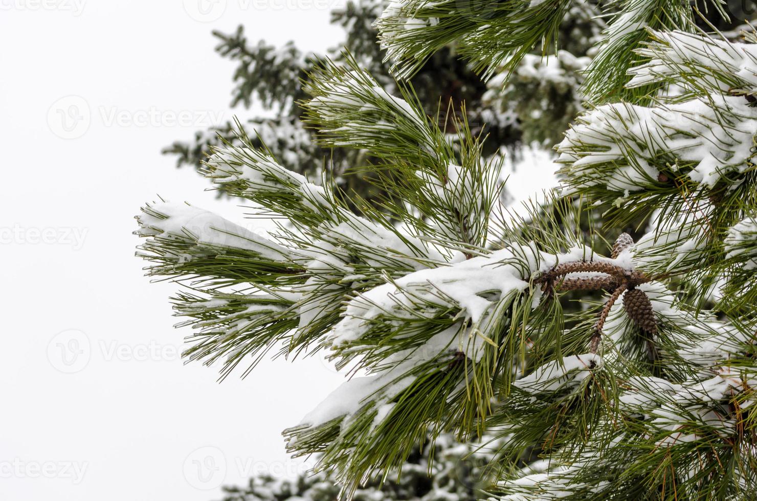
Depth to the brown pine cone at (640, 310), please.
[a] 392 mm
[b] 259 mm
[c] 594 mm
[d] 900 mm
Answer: d
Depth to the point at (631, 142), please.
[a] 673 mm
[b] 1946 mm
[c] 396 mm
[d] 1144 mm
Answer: a
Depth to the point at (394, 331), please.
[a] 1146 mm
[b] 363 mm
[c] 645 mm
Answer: c
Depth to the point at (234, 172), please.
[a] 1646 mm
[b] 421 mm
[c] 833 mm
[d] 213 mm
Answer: c
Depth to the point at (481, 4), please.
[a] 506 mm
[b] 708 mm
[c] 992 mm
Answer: c
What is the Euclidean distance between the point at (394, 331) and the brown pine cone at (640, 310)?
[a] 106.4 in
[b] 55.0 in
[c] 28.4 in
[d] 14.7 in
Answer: d
